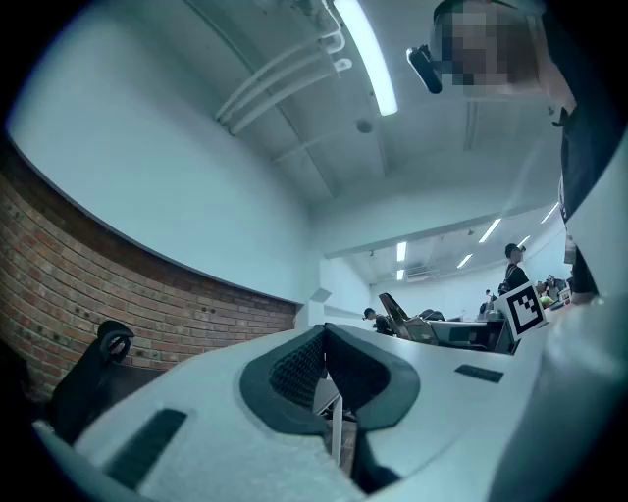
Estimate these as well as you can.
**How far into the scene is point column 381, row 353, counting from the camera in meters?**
0.07 m

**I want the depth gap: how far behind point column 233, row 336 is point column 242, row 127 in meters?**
0.16 m

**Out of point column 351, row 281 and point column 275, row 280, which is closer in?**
point column 275, row 280

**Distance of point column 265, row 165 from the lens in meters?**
1.65 m

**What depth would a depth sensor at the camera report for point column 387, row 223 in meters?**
1.89 m

